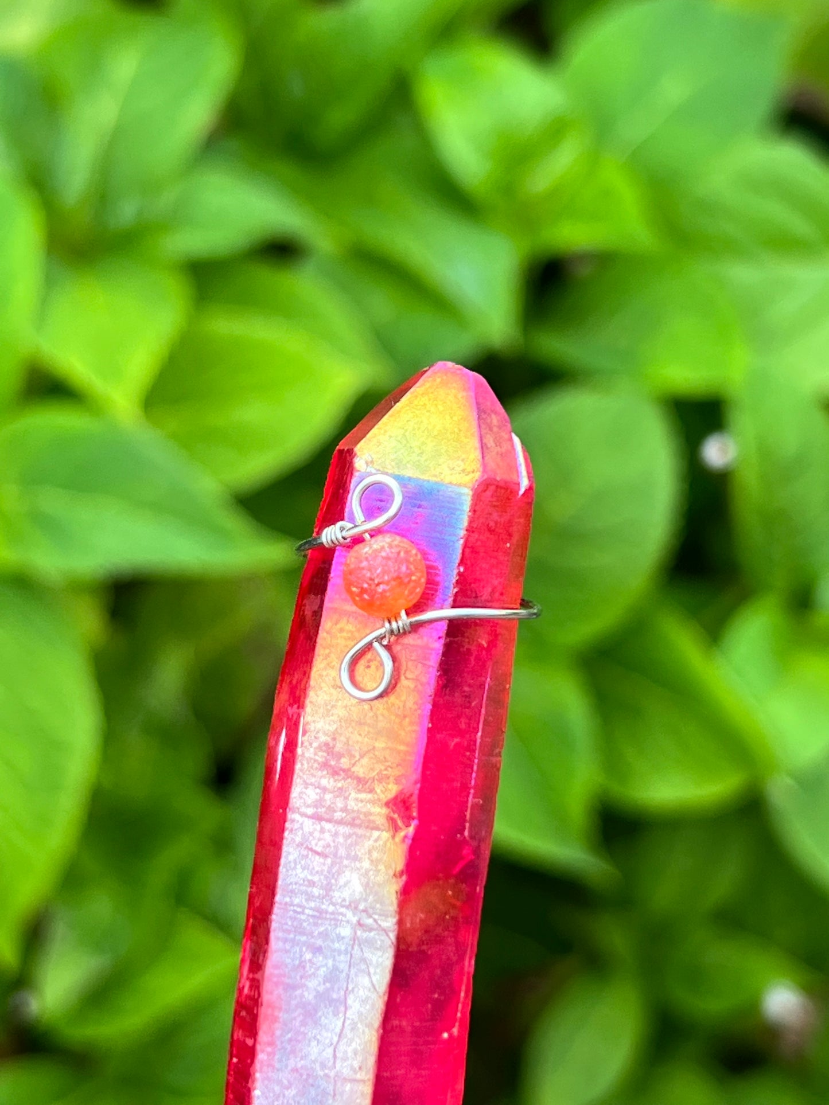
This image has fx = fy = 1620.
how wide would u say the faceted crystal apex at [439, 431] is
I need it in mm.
12 mm
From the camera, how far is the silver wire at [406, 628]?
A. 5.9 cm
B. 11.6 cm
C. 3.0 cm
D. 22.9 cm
B.
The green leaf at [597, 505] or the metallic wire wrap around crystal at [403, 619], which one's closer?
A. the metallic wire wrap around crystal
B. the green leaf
A.
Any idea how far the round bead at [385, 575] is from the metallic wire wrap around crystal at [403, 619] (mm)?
4 mm
